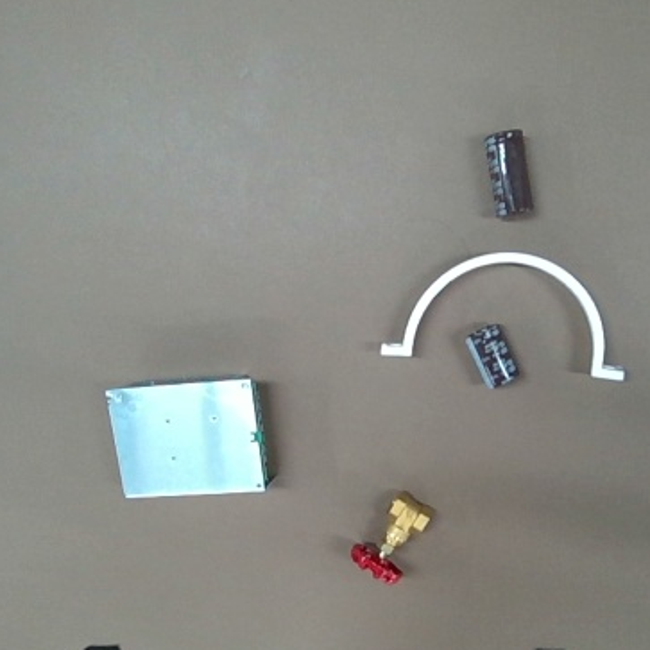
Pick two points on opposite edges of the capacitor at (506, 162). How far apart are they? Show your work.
Physical span ~ 6.5 cm
Edges: (502, 131), (514, 217)
Apparent span = sqrt((514 - 502)**2 + (217 - 131)**2) = 87 px
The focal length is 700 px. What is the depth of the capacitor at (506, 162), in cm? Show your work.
Depth = focal length * physical span / apparent span = 700 * 6.5 / 87 = 52.3 cm
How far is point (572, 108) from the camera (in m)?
0.537
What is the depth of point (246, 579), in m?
0.663
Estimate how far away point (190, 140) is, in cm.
57.3
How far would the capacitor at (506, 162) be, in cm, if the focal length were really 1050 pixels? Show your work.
Depth = focal length * physical span / apparent span = 1050 * 6.5 / 87 = 78.4 cm
